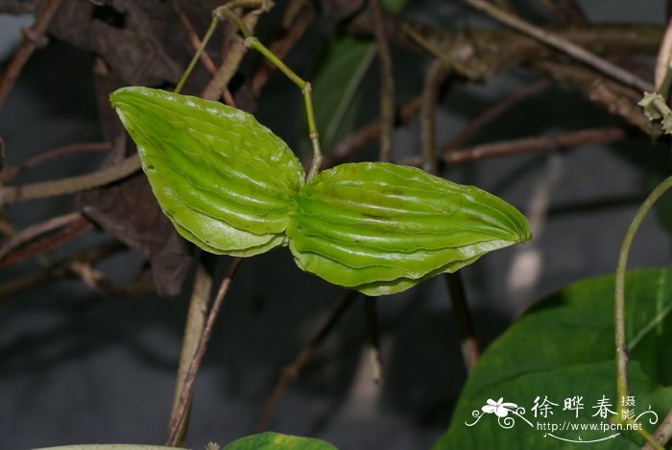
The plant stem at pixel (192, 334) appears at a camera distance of 31.8 centimeters.
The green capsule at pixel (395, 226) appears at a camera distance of 25.3 centimeters.
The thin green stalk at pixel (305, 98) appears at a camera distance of 27.3 centimeters.
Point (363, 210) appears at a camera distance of 25.5 centimeters.
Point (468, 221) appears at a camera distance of 25.0 centimeters.
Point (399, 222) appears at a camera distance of 25.3 centimeters.
